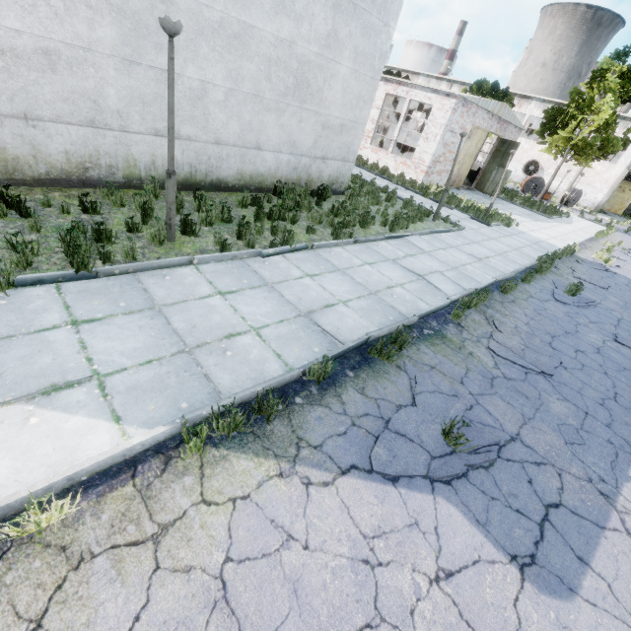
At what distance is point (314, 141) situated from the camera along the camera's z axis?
1054 centimetres

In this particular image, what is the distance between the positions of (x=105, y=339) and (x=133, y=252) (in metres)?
1.99

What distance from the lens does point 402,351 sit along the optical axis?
17.3 ft

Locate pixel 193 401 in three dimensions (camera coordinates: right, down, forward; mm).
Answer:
(-1348, 955, 3492)

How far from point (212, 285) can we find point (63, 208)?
11.2 ft

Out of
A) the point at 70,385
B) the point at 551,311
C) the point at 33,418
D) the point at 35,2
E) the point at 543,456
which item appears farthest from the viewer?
the point at 551,311

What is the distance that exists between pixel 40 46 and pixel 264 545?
8556mm

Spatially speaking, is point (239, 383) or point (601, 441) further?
point (601, 441)

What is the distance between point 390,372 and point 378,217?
8.32m

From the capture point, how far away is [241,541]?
2568 millimetres

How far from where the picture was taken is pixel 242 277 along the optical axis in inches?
230

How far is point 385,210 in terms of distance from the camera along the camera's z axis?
11461 mm

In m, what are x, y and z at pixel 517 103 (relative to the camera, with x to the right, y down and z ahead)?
(27.22, -28.68, 42.59)

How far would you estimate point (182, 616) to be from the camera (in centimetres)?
214

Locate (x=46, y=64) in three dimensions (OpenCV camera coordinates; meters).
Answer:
(-4.90, -4.58, 5.76)

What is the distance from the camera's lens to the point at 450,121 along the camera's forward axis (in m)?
18.7

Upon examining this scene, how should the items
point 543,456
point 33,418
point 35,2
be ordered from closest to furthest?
point 33,418 → point 543,456 → point 35,2

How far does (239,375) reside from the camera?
3963 mm

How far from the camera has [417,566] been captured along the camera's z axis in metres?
2.75

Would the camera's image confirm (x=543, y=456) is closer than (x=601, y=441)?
Yes

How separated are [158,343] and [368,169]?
62.6 ft

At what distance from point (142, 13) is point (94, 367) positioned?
23.2ft

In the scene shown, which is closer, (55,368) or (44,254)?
(55,368)
